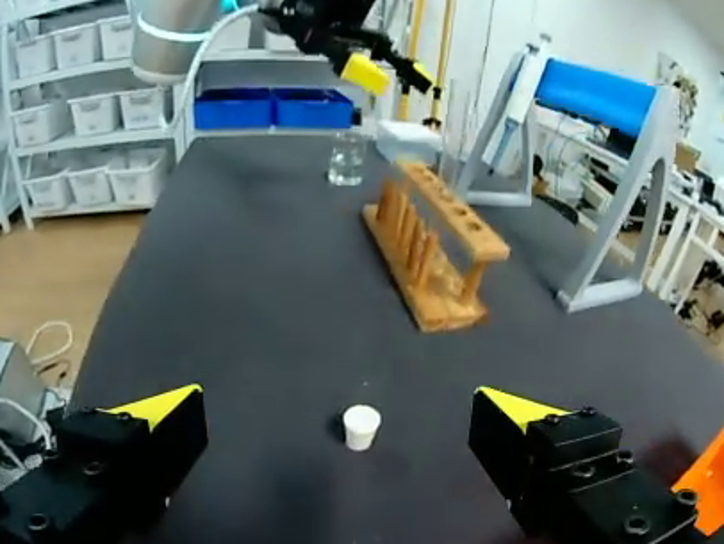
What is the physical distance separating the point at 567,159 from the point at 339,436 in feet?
11.521

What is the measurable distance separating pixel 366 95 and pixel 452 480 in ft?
8.398

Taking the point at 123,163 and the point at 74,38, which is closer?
the point at 74,38

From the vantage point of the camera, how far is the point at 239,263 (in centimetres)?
38.7

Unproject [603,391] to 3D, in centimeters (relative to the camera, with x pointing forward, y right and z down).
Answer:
(27.7, 21.9, 10.9)

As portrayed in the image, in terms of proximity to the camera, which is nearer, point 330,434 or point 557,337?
point 330,434

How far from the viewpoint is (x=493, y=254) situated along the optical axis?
0.298 metres

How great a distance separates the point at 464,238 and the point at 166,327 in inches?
10.54

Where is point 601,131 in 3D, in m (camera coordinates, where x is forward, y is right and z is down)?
(1.972, 1.583, -0.897)

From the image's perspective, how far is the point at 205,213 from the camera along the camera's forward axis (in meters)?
0.477

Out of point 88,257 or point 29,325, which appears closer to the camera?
point 29,325

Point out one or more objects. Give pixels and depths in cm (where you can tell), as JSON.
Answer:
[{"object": "rack", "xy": [432, 254]}, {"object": "beaker", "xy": [348, 161]}, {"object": "stopper", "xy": [359, 425], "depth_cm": 21.4}]

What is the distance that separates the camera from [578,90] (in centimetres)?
38.2

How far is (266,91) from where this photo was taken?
85.53 inches

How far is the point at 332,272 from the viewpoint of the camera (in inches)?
15.57

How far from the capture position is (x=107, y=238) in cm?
174.7

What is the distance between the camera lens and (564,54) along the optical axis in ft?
8.224

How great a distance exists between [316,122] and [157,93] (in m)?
0.897
